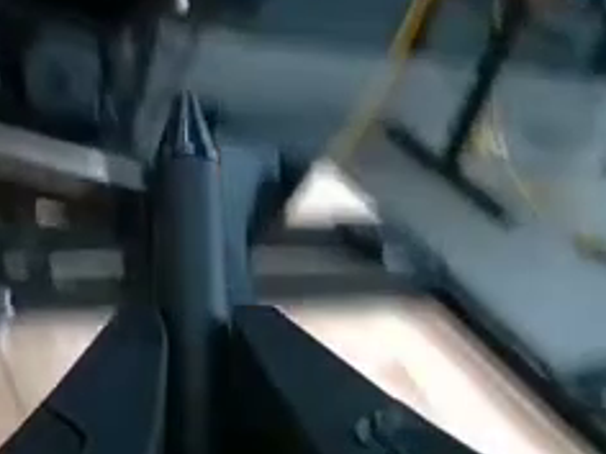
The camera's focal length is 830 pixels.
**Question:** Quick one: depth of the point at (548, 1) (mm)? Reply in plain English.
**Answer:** In this image, the depth of the point at (548, 1) is roughly 2683 mm.

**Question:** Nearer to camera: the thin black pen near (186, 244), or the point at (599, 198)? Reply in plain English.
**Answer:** Weighing the thin black pen near (186, 244) against the point at (599, 198) for camera distance, the nearer is the thin black pen near (186, 244).

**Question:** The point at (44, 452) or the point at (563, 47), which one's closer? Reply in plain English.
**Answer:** Of the point at (563, 47) and the point at (44, 452), the camera is closer to the point at (44, 452).

